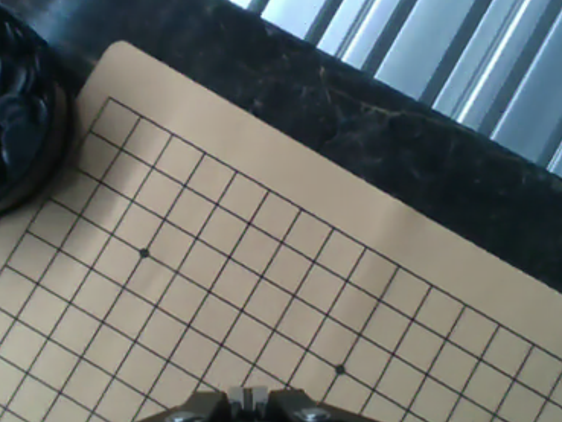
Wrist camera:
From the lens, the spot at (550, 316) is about 416 millimetres away.
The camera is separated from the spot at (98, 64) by 420 millimetres.
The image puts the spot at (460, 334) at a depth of 414 millimetres.
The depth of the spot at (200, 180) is 416 millimetres.
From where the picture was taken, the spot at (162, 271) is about 411 millimetres away.
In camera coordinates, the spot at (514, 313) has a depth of 416 millimetres.
